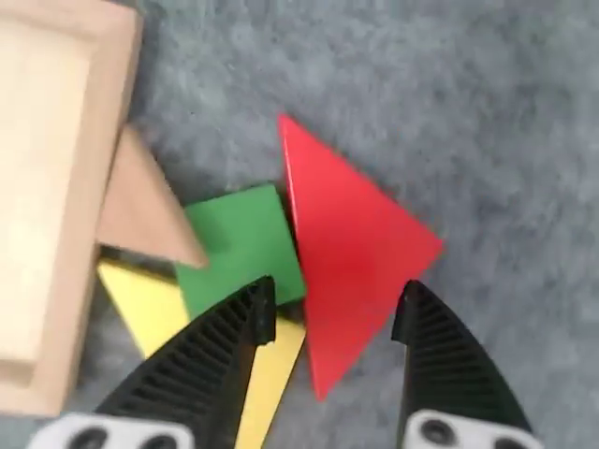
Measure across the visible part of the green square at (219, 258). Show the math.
True span ≈ 3.6 cm
Endpoints: (176, 271), (291, 239)
Span in pixels = √((291 - 176)² + (271 - 239)²) = 119 px
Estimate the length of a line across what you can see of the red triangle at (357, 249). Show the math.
True span ≈ 4.6 cm
Endpoints: (300, 257), (438, 239)
Span in pixels = √((438 - 300)² + (257 - 239)²) = 139 px
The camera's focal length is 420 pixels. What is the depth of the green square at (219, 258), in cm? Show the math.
Distance = focal length × true span / span in pixels = 420 × 3.6 / 119 = 12.7 cm
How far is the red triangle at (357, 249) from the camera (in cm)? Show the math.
Distance = focal length × true span / span in pixels = 420 × 4.6 / 139 = 13.9 cm
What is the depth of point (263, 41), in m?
0.131
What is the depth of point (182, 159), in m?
0.132
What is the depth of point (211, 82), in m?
0.130
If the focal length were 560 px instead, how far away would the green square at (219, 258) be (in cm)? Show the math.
Distance = focal length × true span / span in pixels = 560 × 3.6 / 119 = 16.9 cm
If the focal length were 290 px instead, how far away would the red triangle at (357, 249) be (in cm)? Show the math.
Distance = focal length × true span / span in pixels = 290 × 4.6 / 139 = 9.6 cm
